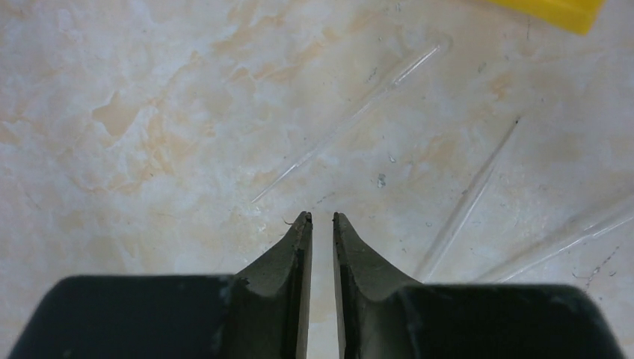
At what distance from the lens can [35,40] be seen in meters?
0.24

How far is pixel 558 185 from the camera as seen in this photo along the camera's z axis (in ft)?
0.59

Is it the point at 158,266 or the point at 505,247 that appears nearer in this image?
the point at 505,247

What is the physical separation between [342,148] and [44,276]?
284 millimetres

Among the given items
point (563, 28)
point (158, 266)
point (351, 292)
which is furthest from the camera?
point (158, 266)

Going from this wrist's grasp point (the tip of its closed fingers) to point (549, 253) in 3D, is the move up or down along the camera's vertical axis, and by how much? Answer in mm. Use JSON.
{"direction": "down", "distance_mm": 23}

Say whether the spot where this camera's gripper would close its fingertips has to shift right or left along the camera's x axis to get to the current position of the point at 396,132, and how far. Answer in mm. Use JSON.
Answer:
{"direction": "right", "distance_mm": 45}

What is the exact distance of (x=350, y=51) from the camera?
19.5 centimetres

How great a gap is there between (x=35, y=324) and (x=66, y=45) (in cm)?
28.8

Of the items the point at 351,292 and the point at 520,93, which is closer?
the point at 351,292

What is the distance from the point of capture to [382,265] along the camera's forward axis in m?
0.09

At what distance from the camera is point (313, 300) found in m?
0.22

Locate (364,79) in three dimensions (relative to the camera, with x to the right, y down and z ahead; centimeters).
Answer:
(2.6, -6.1, 19.6)

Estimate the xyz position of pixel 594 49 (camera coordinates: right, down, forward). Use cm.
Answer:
(14.3, -6.8, 16.8)

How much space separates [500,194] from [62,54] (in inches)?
12.71

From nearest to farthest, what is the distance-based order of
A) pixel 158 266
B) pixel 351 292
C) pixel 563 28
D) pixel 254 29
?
1. pixel 351 292
2. pixel 563 28
3. pixel 254 29
4. pixel 158 266

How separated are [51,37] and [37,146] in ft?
0.28

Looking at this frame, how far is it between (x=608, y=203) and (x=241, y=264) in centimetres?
22.8

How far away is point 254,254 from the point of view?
22.9cm

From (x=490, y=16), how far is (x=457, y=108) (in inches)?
2.06

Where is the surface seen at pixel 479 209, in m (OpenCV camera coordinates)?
(0.094, 0.018, 0.191)

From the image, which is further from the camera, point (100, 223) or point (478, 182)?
point (100, 223)

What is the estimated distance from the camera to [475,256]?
19.5 centimetres

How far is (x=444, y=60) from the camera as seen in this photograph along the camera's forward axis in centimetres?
18.5

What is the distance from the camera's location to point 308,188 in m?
0.21

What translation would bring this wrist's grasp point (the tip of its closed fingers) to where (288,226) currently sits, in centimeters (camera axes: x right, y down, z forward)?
(-2.3, 1.2, 7.1)

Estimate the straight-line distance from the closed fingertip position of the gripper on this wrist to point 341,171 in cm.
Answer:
6.4
